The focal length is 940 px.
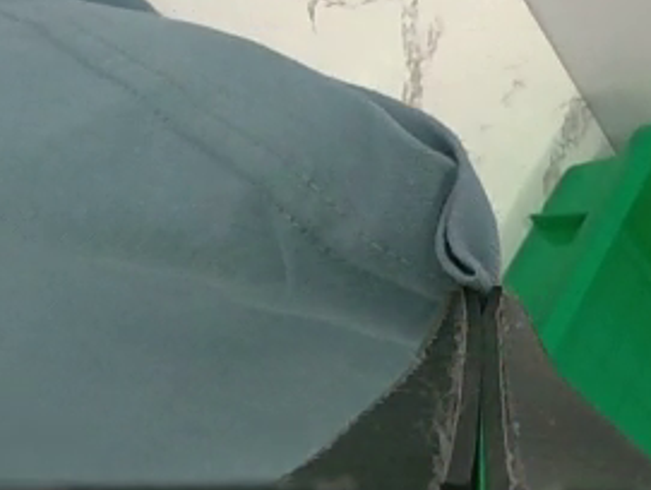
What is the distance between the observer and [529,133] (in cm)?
45.1

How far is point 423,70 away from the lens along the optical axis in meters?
0.415

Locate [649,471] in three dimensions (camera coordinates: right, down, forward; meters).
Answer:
(0.028, 0.020, 0.079)

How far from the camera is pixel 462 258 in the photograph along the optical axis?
0.517ft

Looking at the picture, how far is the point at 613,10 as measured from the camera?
1.379 feet

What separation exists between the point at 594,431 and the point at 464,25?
36.3 cm

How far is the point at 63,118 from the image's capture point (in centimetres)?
25.4

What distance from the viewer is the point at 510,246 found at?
44.1cm

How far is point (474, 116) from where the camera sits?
431mm

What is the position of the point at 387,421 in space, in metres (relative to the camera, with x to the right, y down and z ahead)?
(0.006, 0.018, 0.095)

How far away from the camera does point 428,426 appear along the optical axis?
0.307ft

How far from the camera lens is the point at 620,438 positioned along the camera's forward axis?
0.087 meters

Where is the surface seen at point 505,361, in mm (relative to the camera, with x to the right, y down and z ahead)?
(22, 14, 111)
